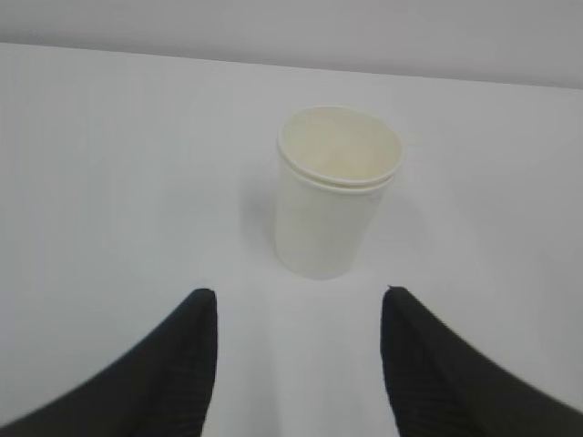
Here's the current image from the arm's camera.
distance from camera to the cup?
About 273 millimetres.
how long is the cup
About 102 millimetres.
Before I do anything, I need to know how wide the cup is.
About 54 millimetres.
